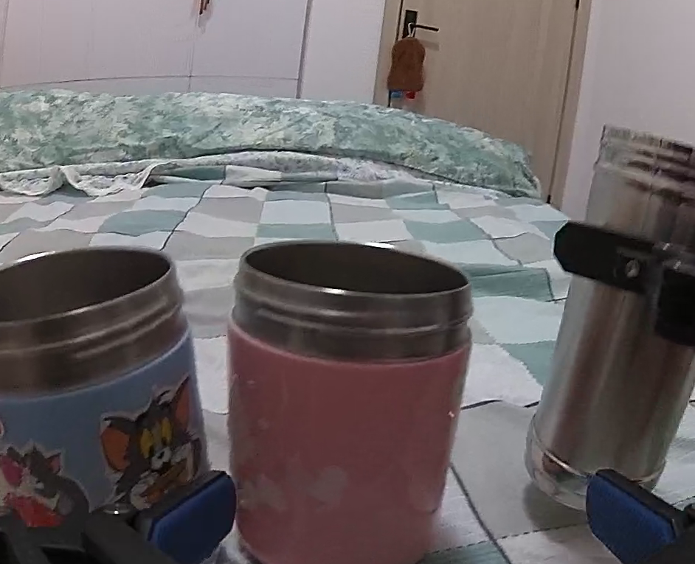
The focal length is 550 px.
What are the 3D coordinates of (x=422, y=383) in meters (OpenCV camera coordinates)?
(0.021, 0.029, 0.154)

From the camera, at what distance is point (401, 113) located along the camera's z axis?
1220 millimetres

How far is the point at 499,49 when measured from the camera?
7.040ft

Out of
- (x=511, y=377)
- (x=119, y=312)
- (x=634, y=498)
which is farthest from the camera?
(x=511, y=377)

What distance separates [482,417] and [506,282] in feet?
0.818

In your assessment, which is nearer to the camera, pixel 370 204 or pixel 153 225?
pixel 153 225

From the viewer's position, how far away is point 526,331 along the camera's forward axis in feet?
1.391

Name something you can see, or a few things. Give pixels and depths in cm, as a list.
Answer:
- pink cup (344, 416): 15.0 cm
- tall bare steel cup (635, 320): 16.1 cm
- blue cartoon cup (79, 386): 12.3 cm
- checked bedspread (341, 217): 76.9 cm

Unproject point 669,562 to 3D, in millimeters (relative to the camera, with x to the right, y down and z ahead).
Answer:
(49, 42, 65)

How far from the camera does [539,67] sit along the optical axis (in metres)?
2.197

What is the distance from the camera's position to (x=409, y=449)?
0.158 meters

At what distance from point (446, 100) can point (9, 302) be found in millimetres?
2231

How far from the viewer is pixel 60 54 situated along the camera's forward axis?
188.0 cm

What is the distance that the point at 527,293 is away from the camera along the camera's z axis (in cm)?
50.0

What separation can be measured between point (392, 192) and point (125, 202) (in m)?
0.449

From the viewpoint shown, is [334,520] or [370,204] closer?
[334,520]

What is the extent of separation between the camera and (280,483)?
15.8 cm

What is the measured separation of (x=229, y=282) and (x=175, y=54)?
1.853m
